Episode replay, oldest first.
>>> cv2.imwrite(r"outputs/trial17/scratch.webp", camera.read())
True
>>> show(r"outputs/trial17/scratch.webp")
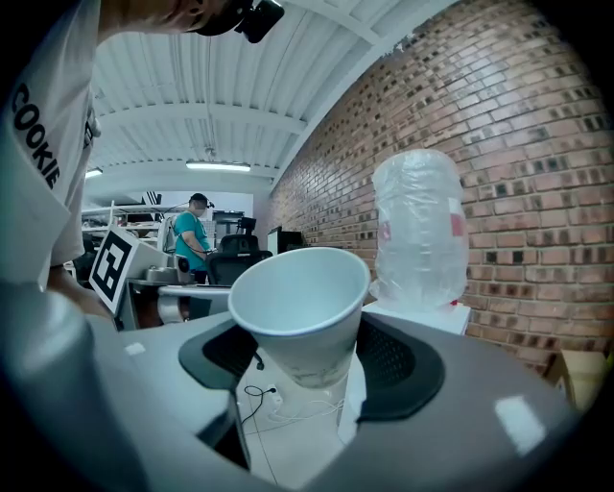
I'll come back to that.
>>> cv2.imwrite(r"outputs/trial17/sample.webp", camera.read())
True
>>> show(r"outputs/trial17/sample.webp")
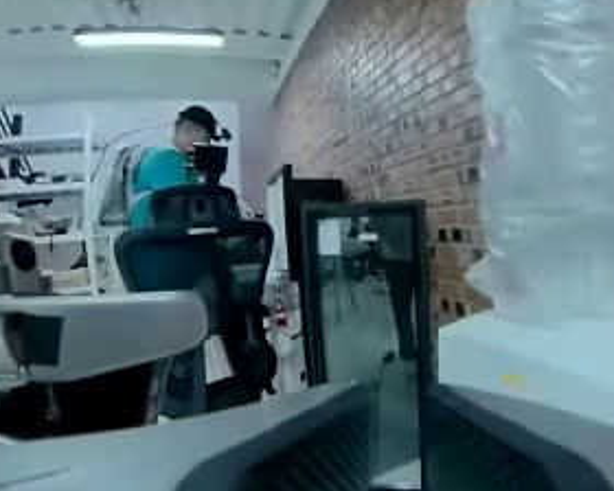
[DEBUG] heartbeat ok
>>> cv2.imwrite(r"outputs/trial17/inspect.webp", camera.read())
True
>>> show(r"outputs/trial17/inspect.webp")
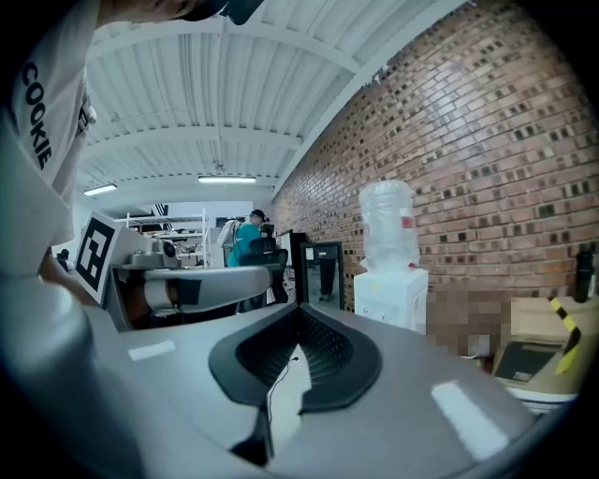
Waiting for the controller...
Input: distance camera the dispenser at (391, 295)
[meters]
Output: 0.50 m.
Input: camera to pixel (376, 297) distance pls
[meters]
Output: 0.57 m.
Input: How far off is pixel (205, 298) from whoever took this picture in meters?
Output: 0.10 m.
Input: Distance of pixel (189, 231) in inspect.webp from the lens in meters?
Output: 2.60 m.
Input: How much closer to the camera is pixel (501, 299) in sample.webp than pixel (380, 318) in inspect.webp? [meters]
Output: 0.17 m.
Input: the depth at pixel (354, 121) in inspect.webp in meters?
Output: 1.06 m.
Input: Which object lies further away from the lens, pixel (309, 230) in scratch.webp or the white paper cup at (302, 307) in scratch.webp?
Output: Pixel (309, 230) in scratch.webp.
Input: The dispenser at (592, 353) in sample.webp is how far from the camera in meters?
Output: 0.22 m.
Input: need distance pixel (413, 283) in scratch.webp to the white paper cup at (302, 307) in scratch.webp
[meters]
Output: 0.35 m.
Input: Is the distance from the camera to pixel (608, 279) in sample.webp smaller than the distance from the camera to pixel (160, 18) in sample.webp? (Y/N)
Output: Y.
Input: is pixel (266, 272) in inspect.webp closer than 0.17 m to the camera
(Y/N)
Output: Y.
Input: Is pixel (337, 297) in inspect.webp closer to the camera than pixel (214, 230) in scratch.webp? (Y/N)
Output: Y.
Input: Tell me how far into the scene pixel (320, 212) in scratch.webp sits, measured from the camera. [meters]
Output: 1.38 m.
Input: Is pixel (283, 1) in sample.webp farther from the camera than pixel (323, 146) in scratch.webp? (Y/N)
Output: Y.
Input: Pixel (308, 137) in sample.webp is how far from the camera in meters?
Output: 2.36 m.
